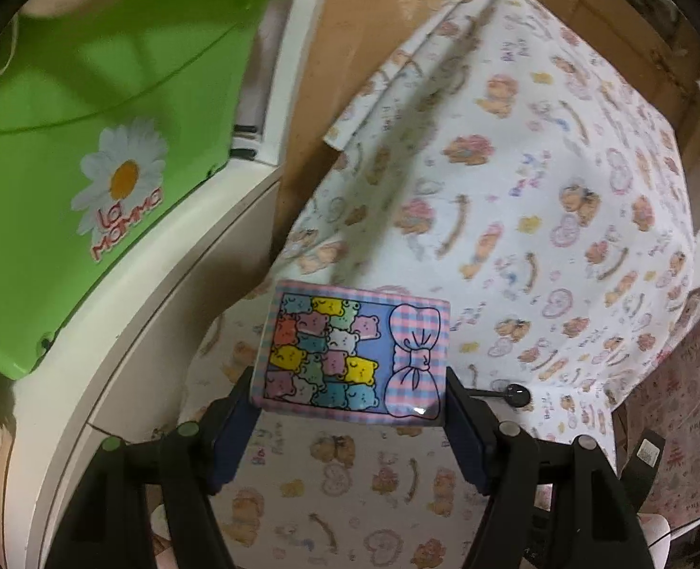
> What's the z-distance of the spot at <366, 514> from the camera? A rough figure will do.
18 centimetres
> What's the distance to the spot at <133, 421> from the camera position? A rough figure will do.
24 centimetres
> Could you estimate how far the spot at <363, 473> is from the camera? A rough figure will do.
20 centimetres
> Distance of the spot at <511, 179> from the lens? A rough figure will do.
15 centimetres
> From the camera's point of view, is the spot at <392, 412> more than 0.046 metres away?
yes
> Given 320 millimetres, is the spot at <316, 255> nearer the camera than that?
yes
